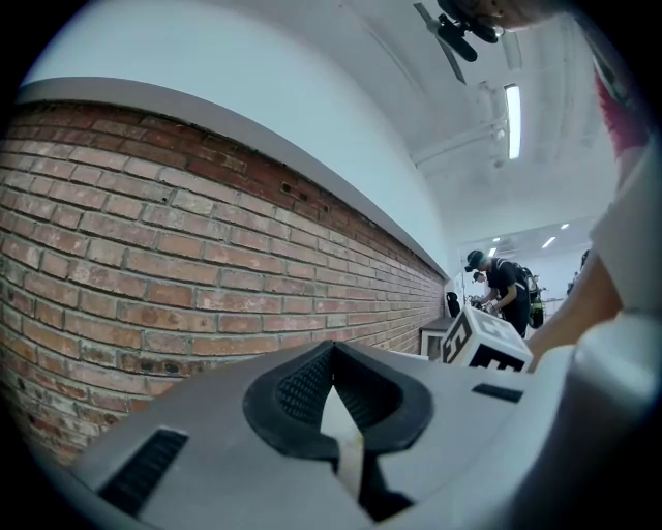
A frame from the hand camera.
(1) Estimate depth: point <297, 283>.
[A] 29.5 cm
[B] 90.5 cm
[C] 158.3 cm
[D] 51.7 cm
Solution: D
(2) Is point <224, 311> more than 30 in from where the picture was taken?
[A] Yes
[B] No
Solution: B
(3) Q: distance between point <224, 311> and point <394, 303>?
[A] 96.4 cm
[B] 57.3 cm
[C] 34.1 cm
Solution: A
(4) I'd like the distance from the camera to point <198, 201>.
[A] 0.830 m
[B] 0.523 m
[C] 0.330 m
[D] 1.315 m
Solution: C
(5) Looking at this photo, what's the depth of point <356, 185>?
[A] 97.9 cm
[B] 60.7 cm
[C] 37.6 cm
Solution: B
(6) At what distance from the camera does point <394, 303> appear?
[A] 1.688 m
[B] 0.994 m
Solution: B
